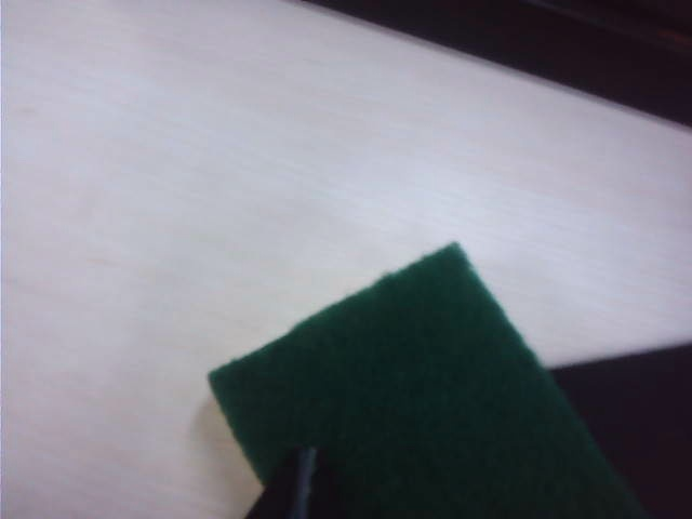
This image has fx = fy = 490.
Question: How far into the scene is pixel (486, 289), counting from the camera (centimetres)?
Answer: approximately 15.7 centimetres

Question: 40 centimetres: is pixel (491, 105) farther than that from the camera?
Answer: nope

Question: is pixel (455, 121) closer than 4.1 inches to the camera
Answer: nope

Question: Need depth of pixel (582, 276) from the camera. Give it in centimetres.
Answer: approximately 16.5 centimetres

